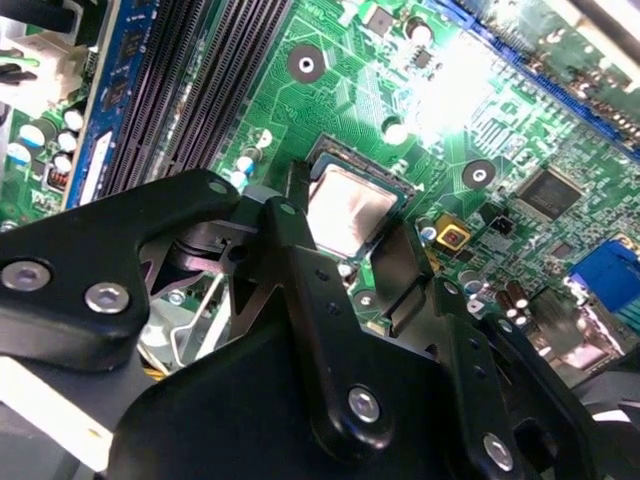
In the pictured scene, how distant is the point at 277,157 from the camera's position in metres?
0.145

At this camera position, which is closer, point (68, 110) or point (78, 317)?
point (78, 317)

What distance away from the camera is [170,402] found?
58mm

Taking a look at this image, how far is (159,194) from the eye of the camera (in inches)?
3.78

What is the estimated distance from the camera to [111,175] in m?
0.143

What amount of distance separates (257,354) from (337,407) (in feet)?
0.060

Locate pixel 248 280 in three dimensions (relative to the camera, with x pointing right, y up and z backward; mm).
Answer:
(-20, -12, -113)

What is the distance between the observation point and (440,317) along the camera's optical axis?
10.7 centimetres

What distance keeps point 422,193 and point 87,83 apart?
12.3 centimetres

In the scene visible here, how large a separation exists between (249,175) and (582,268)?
0.146 metres

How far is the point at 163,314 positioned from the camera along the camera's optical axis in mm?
197

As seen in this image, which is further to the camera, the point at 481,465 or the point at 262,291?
the point at 262,291

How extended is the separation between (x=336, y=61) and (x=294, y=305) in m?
0.084

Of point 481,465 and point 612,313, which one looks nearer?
point 481,465

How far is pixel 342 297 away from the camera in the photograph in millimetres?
87

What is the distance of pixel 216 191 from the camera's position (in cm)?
10.8

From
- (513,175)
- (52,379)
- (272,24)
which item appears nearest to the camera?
(52,379)

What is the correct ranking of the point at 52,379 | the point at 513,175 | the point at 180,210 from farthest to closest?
the point at 513,175 → the point at 180,210 → the point at 52,379

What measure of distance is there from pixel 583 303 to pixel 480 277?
1.94 inches

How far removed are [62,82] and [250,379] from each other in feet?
0.344

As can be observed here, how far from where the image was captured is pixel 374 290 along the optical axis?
180 millimetres

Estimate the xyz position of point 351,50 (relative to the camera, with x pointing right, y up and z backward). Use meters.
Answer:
(0.010, 0.059, -0.124)

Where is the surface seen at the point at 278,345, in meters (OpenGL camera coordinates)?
(-0.008, -0.021, -0.076)
